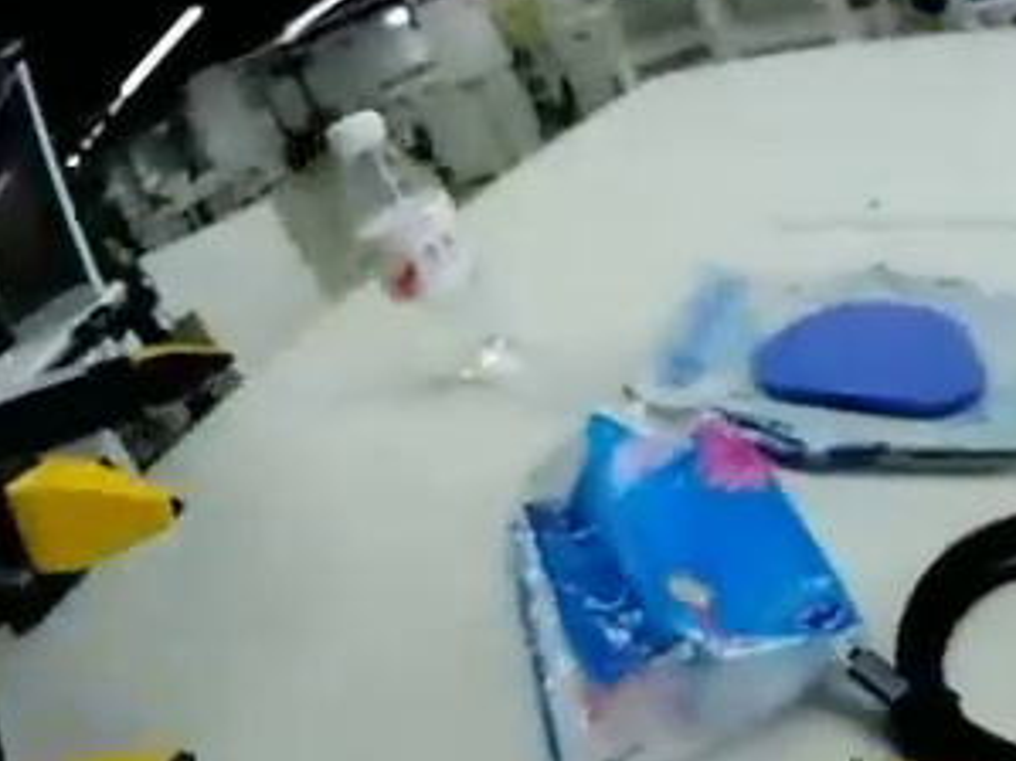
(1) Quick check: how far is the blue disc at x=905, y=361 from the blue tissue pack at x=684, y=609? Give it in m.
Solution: 0.165 m
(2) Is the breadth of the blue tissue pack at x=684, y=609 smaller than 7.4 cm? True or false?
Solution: false
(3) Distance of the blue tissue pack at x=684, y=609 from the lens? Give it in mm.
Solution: 191 mm
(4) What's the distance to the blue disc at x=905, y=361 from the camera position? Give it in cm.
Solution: 26.8 cm
